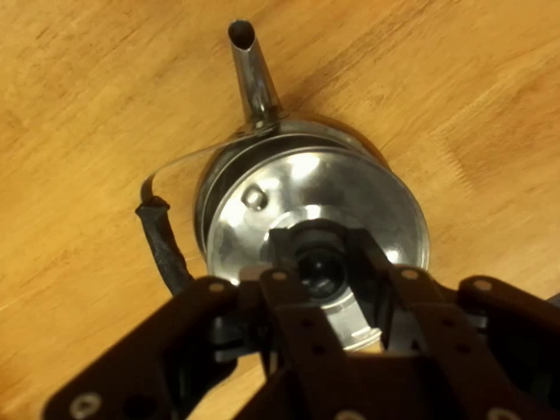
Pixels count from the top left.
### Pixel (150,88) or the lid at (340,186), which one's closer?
The lid at (340,186).

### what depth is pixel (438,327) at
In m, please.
Approx. 0.099 m.

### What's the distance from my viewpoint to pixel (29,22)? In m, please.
Approx. 0.254 m.

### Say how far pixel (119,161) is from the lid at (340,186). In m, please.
Approx. 0.165 m.

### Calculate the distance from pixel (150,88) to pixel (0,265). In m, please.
Approx. 0.170 m.

